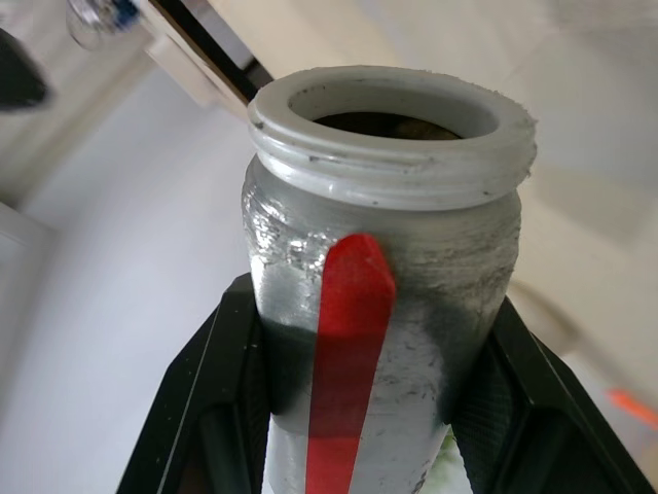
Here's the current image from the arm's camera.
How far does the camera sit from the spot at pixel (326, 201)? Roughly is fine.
2 in
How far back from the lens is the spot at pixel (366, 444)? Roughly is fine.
3 in
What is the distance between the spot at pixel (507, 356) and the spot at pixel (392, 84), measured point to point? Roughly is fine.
2 in
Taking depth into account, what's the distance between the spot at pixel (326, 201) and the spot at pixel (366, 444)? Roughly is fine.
2 in
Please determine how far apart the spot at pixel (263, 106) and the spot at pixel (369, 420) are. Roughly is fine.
2 in
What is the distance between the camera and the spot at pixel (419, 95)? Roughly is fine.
3 in
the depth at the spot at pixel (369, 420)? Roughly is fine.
3 in
